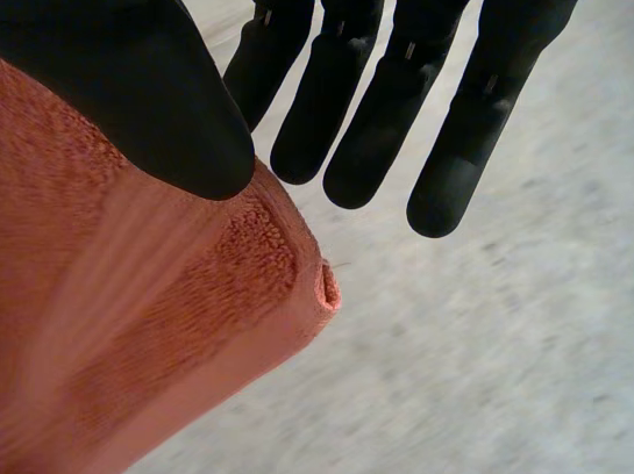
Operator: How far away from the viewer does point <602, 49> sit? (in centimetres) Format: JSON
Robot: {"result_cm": 65.3}
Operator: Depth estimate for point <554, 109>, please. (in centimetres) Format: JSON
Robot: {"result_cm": 63.0}
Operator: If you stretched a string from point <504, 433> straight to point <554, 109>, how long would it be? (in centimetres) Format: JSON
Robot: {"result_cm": 42.3}
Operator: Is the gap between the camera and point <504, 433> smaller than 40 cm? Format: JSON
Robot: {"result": false}
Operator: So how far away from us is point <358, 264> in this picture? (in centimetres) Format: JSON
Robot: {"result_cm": 56.3}
